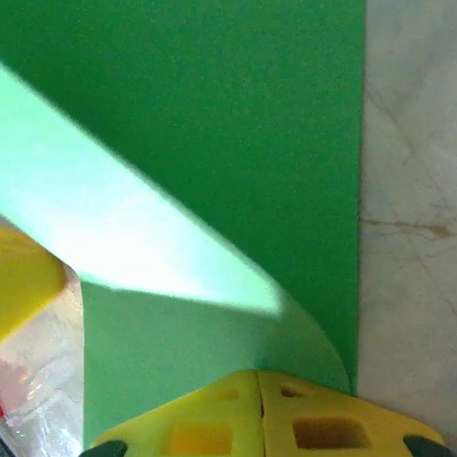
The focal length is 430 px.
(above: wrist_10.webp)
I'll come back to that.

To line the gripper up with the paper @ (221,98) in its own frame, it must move 6 cm up.
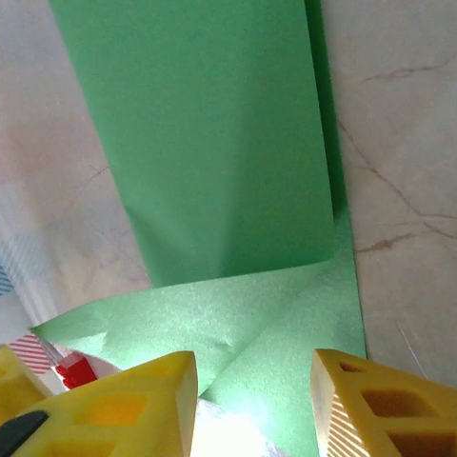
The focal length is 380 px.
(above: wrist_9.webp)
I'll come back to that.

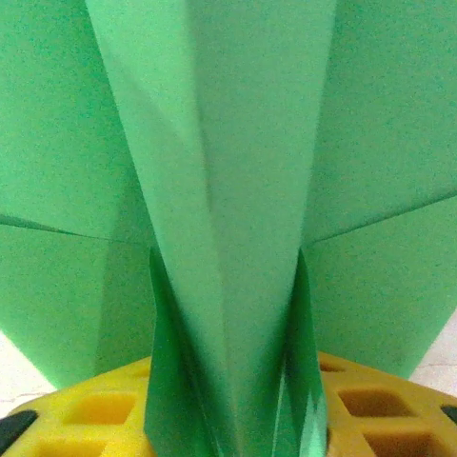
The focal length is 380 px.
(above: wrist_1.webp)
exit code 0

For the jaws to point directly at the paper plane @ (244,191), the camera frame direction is up.
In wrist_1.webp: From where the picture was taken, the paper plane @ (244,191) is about 6 cm away.
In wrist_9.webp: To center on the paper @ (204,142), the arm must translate left.
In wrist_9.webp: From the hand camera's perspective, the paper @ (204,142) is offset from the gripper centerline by 5 cm up.
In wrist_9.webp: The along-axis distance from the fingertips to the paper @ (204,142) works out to 3 cm.
